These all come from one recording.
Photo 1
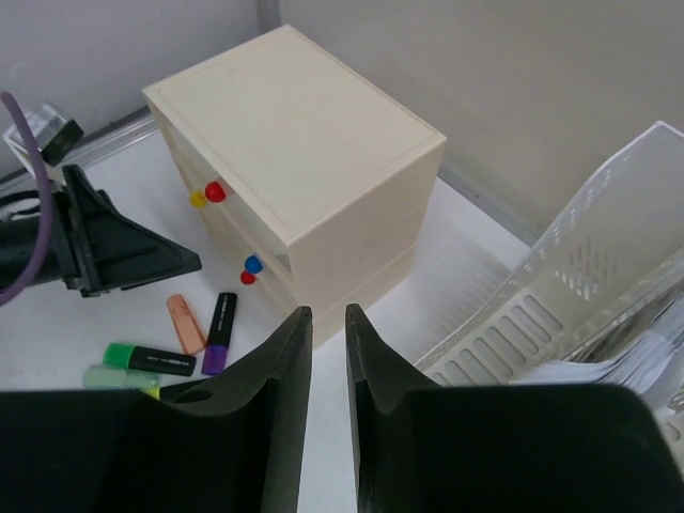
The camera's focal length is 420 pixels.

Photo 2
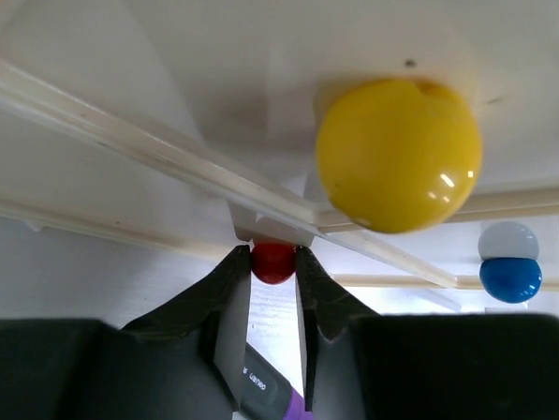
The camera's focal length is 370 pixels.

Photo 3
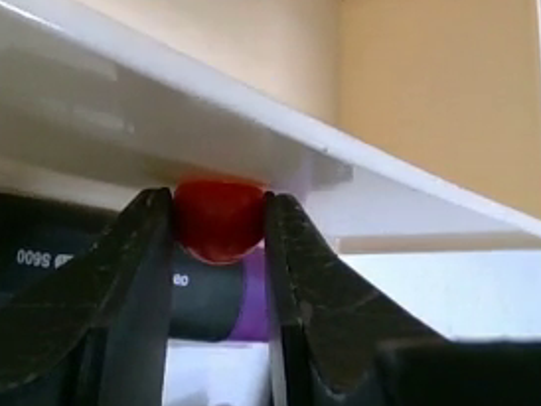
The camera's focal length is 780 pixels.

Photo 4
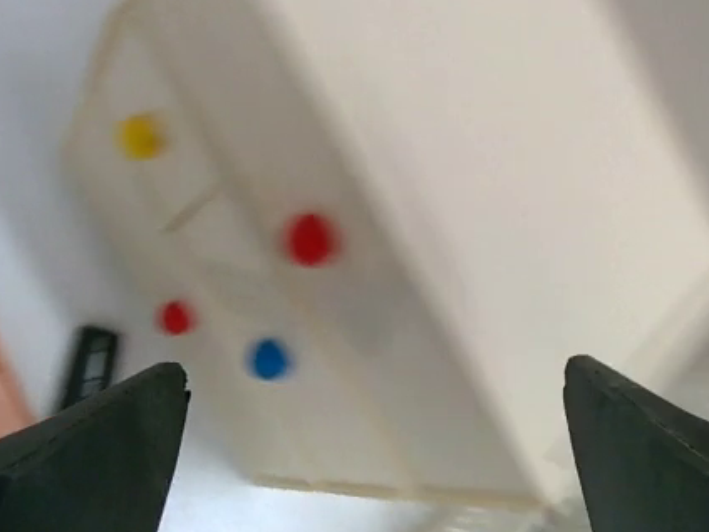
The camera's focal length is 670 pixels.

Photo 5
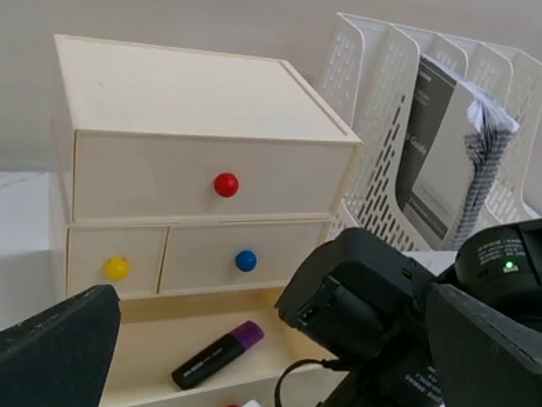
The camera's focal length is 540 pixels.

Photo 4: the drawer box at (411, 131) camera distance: 20.7 centimeters
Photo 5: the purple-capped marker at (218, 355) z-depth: 51.1 centimeters
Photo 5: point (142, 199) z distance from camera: 40.4 centimeters
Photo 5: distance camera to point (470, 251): 30.6 centimeters
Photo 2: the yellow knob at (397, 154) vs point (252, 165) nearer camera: The yellow knob at (397, 154)
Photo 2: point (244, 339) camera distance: 11.3 centimeters
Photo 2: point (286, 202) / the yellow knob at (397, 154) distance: 4.3 centimeters
